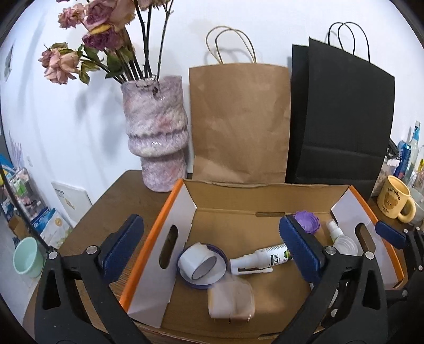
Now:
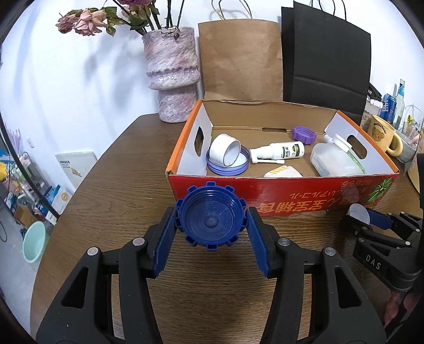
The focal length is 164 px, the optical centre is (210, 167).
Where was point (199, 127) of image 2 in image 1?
[172, 226]
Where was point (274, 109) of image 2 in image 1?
[272, 192]
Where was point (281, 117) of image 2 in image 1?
[281, 200]
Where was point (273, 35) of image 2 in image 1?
[281, 86]
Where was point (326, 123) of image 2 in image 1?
[334, 201]
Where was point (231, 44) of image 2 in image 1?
[227, 99]
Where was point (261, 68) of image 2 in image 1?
[262, 132]
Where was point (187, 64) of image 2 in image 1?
[170, 127]
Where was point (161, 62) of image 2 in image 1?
[138, 124]
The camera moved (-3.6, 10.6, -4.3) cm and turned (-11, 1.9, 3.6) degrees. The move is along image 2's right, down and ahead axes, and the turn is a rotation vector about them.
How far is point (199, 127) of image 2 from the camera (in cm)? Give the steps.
Match in image 1: (172, 226)
Lens distortion: too large to triangulate
Estimated depth ≈ 25.6 cm
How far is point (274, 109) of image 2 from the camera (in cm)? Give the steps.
Match in image 1: (272, 192)
Lens distortion: too large to triangulate
Estimated depth ≈ 30.5 cm
